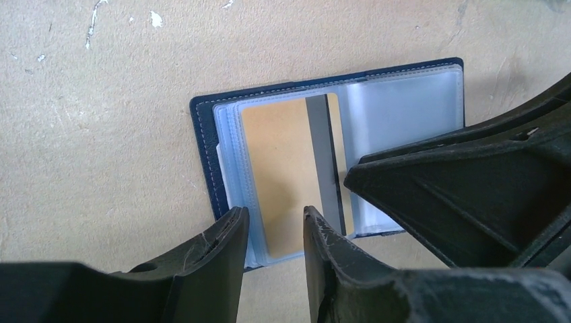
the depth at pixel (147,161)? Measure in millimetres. approx. 150 mm
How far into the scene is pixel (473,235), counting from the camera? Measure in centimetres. approx. 12.5 cm
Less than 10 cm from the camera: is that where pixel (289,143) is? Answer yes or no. no
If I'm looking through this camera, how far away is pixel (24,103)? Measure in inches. approx. 5.2 in
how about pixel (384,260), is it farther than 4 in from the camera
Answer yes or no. yes
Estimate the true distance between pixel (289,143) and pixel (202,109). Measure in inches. approx. 1.9 in
